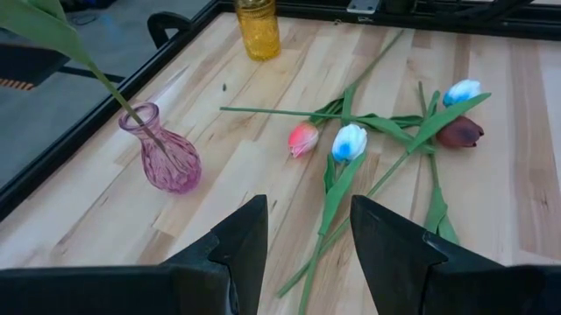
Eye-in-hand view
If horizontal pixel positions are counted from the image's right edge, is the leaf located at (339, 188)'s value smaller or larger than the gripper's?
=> smaller
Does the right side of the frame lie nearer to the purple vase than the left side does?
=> no
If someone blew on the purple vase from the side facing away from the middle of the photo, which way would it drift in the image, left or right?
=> right
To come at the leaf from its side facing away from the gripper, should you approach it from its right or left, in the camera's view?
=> right
